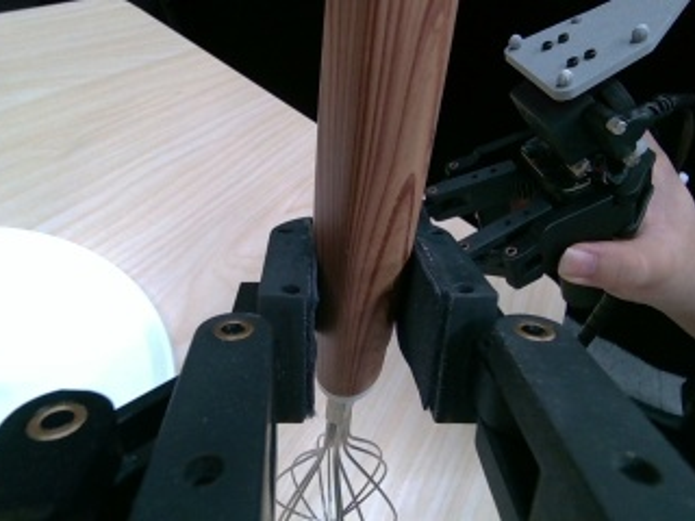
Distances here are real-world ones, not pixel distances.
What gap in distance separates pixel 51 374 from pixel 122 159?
19.3cm

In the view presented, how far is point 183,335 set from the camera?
28.9 cm

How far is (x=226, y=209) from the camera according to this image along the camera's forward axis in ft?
1.231

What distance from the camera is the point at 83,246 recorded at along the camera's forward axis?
11.84 inches

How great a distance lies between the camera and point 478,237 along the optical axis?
0.231 metres

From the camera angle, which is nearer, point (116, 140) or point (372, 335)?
point (372, 335)

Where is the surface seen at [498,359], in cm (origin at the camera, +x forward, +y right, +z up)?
(7.3, 2.3, -1.5)

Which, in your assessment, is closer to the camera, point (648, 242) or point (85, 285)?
point (648, 242)

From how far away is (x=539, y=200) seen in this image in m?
0.233

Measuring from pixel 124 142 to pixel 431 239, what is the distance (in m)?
0.358

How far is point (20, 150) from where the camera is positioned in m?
0.332

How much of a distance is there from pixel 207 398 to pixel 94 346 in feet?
0.753

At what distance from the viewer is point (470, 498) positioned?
297 millimetres

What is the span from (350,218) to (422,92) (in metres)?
0.025

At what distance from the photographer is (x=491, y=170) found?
254mm

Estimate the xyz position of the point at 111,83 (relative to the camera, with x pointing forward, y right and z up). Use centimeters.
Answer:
(42.1, -21.8, 16.4)

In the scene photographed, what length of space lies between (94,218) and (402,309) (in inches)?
11.48

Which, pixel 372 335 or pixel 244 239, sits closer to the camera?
pixel 372 335

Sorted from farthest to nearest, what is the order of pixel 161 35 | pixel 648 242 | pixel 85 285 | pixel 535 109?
pixel 161 35 → pixel 85 285 → pixel 648 242 → pixel 535 109

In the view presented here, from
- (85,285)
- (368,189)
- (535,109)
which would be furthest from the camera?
(85,285)

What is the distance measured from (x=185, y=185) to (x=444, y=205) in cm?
21.8

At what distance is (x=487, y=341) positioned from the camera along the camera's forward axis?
0.079m

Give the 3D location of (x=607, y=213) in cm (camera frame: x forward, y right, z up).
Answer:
(23.0, 12.4, 2.2)
